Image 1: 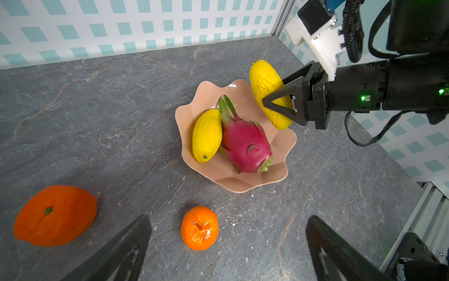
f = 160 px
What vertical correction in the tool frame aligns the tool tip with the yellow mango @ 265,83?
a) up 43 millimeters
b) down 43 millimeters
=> a) up 43 millimeters
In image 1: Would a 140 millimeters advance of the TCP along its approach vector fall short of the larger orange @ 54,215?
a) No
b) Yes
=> a) No
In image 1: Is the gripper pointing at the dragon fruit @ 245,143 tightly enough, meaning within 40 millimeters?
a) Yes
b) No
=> b) No
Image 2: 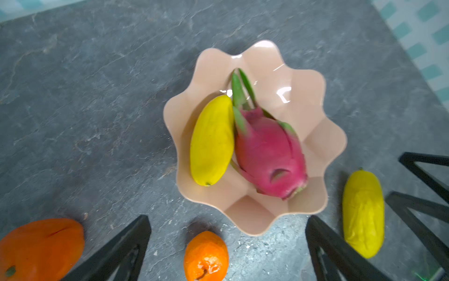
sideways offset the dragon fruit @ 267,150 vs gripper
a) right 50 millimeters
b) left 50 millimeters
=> a) right 50 millimeters
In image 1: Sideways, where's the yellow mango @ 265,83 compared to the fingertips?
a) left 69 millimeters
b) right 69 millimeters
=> b) right 69 millimeters
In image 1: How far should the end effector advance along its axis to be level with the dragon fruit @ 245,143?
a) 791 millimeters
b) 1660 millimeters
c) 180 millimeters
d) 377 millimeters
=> c) 180 millimeters
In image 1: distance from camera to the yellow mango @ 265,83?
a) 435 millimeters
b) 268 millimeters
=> b) 268 millimeters
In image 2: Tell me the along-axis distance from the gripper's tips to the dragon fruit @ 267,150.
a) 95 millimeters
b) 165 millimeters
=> a) 95 millimeters
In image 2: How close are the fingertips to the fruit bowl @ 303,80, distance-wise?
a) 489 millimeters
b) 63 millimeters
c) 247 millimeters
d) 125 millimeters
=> c) 247 millimeters
